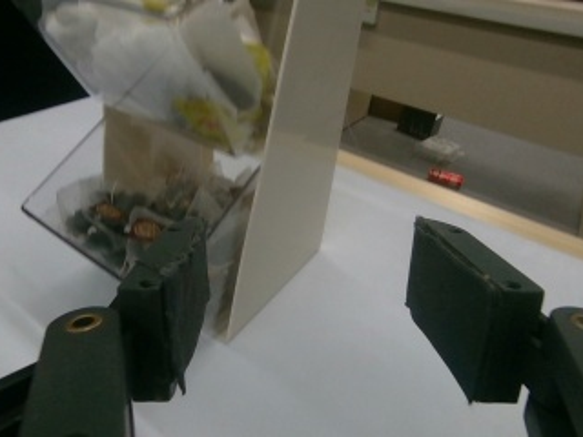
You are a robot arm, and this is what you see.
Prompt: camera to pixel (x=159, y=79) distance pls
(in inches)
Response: 7.1

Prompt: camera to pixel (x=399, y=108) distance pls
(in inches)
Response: 85.6

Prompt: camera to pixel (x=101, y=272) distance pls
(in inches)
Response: 11.9

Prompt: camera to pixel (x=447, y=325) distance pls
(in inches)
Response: 3.3

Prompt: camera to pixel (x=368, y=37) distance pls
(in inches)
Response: 61.3

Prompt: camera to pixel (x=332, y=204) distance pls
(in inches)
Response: 16.0

